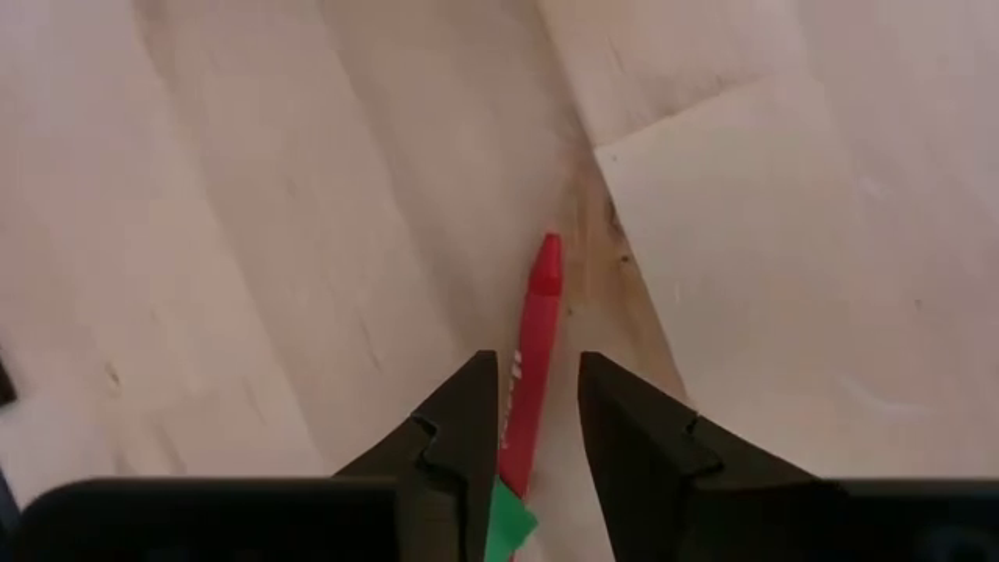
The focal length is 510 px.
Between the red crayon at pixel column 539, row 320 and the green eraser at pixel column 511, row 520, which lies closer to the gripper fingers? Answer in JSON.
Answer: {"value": "red crayon"}
